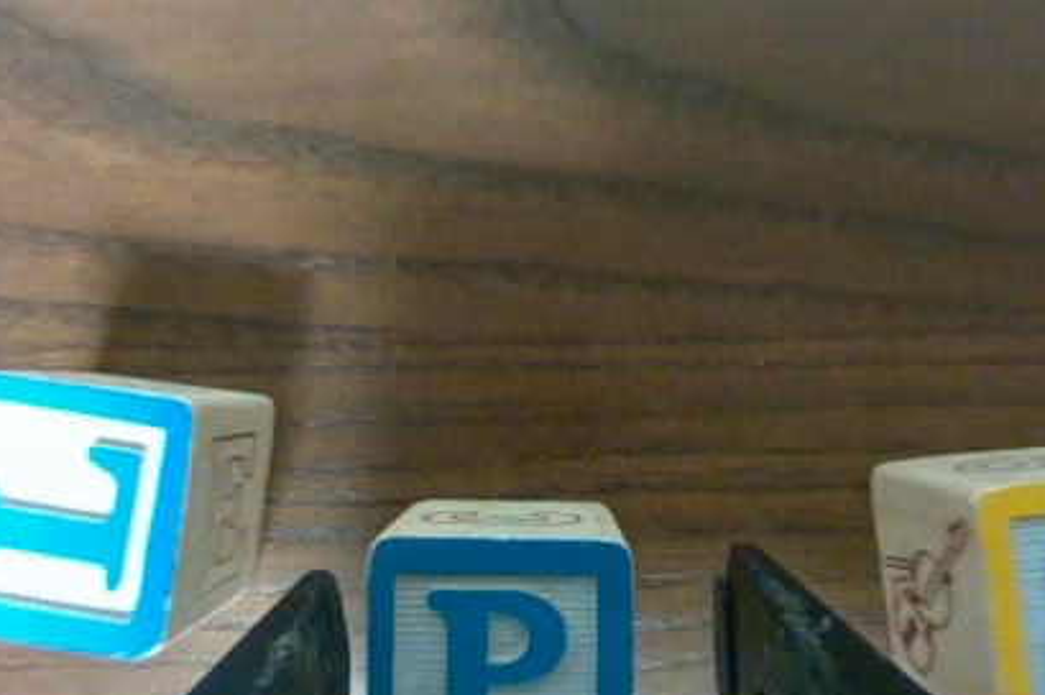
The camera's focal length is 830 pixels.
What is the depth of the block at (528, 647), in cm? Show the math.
Real span ~ 2.9 cm
Edges: (369, 647), (632, 647)
Apparent span = 632 - 369 = 263 px
Distance from the camera = focal length * real span / apparent span = 830 * 2.9 / 263 = 9.2 cm
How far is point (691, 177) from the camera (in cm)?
12.7
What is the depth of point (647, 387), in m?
0.12
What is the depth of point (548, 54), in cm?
12.9
